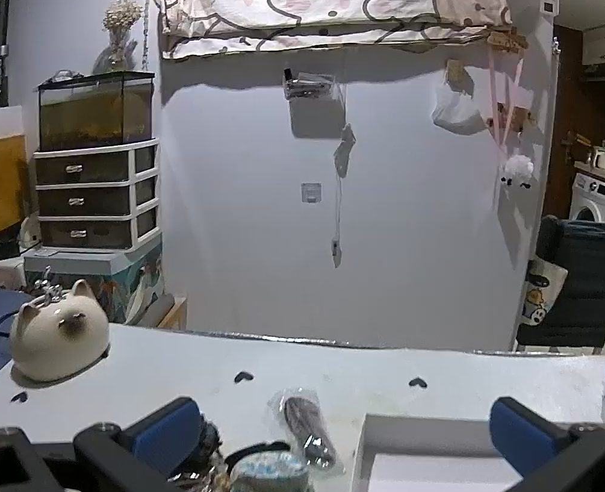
est. distance the shallow white rectangular tray at (x=459, y=423) to pixel (x=60, y=27) (m) ... 1.57
z offset pixel (x=151, y=67) from the shallow white rectangular tray at (x=459, y=423) (m) ... 0.77
pixel (x=584, y=8) → pixel (x=151, y=67) length (m) ... 2.61
